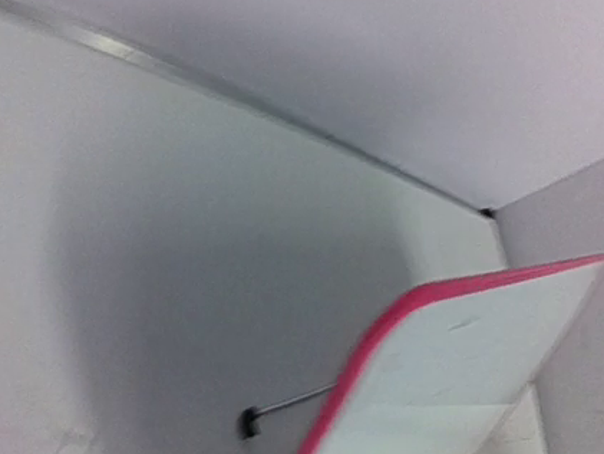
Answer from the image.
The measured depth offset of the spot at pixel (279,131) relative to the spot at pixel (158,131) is 12.2 cm.
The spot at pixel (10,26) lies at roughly 38.1 cm from the camera.
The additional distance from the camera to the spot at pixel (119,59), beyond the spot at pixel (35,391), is 17.0 cm.
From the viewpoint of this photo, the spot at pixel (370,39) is 53.0 cm away.
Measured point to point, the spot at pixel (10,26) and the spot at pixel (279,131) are 32.7 cm apart.
